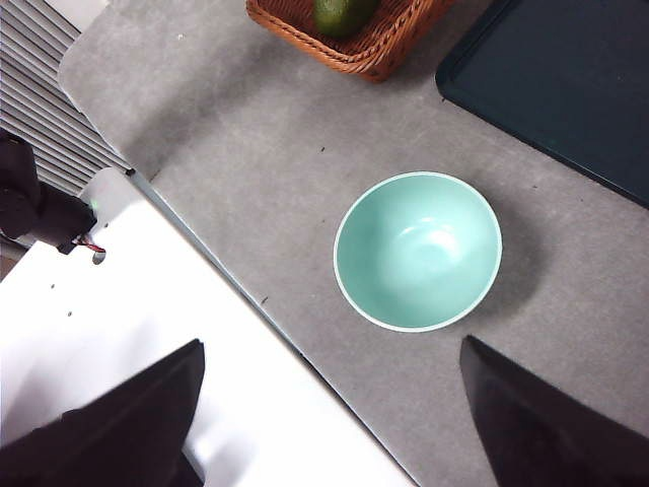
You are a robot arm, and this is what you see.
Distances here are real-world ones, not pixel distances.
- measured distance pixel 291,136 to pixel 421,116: 0.135 meters
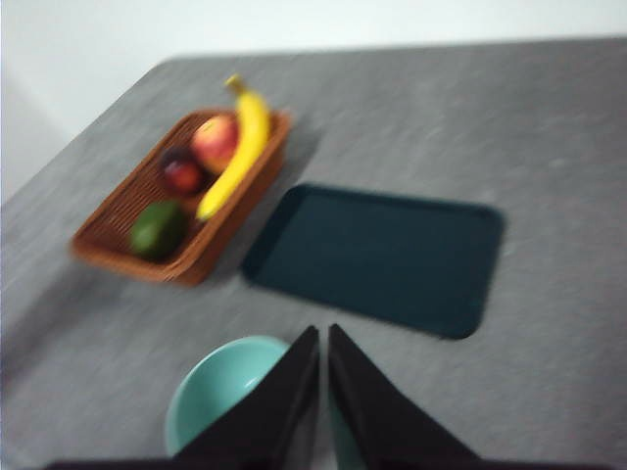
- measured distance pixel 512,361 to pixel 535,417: 0.046 meters
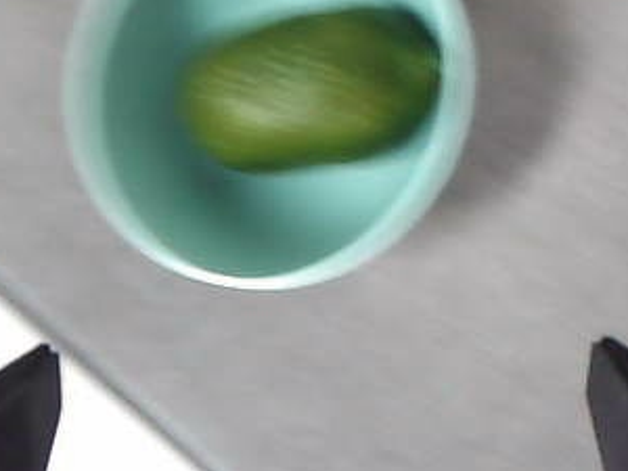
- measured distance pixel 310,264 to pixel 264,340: 0.069 meters
